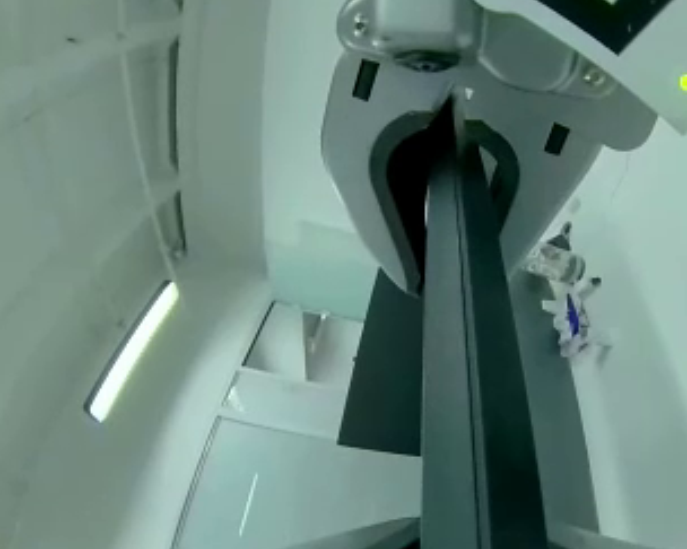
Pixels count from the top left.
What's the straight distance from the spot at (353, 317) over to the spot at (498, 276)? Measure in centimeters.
417.2 cm
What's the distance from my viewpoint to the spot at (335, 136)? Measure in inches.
5.5 in
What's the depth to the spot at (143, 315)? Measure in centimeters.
271.8 cm
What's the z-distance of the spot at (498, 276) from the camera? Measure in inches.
3.4 in
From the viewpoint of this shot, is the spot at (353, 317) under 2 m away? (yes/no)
no
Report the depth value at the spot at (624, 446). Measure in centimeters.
38.0 cm
